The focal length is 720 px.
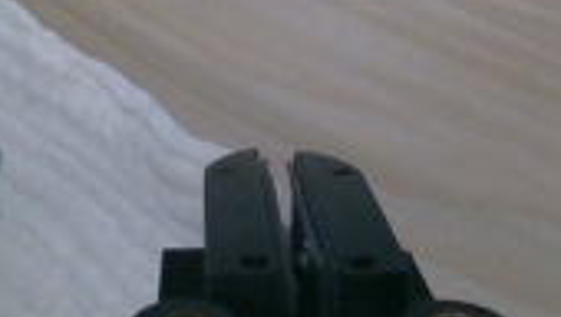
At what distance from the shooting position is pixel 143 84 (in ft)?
0.72

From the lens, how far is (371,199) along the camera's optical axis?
9.4 centimetres

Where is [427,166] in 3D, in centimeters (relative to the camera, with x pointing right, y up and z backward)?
(3.7, -0.2, -19.0)

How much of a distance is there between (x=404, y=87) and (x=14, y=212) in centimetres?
11.1

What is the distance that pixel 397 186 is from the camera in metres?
0.19

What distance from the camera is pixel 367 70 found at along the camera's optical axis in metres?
0.21

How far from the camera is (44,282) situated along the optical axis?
0.16 m

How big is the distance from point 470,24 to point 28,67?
12.7 centimetres

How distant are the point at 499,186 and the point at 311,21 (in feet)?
0.26

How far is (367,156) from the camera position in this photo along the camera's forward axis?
0.19 m

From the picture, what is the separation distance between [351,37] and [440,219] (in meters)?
0.07

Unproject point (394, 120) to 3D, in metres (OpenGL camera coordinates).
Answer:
(0.030, 0.010, -0.200)

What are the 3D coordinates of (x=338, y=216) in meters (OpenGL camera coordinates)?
(0.007, -0.007, -0.090)

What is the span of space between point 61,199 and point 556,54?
140mm

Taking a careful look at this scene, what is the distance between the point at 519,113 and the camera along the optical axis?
19.6 cm

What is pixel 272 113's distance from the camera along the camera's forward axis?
20.7 centimetres

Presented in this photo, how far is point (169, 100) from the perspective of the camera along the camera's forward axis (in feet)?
0.70

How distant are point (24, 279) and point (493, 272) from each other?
0.357 feet
